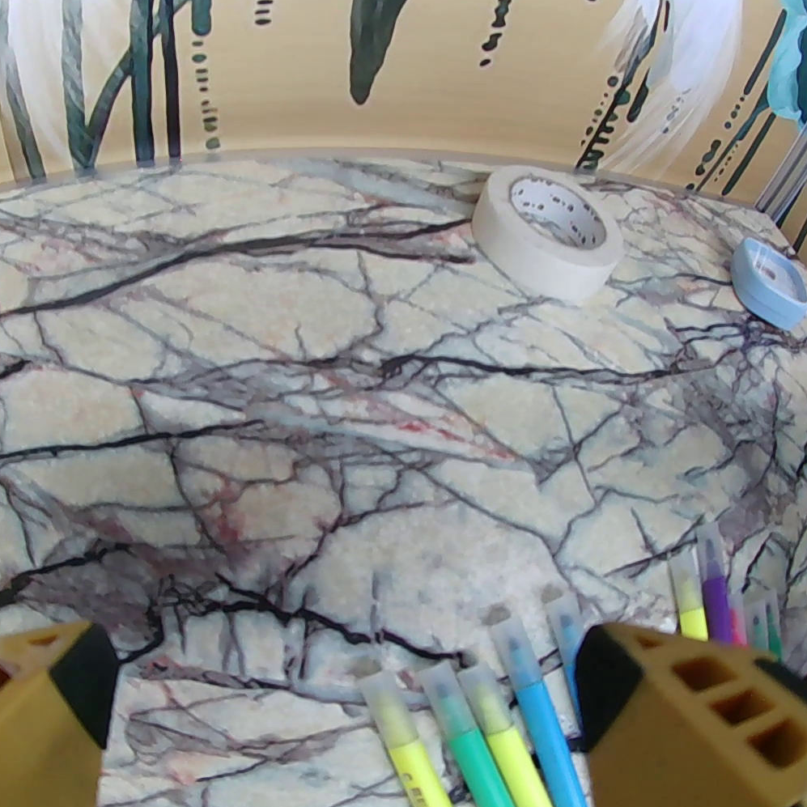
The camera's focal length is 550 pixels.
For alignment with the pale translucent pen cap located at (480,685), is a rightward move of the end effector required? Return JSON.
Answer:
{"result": true}
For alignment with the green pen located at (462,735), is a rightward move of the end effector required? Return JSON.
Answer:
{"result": true}
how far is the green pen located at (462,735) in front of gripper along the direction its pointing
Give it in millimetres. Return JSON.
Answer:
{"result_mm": 42}
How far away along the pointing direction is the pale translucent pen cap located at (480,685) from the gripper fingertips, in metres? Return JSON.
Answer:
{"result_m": 0.063}
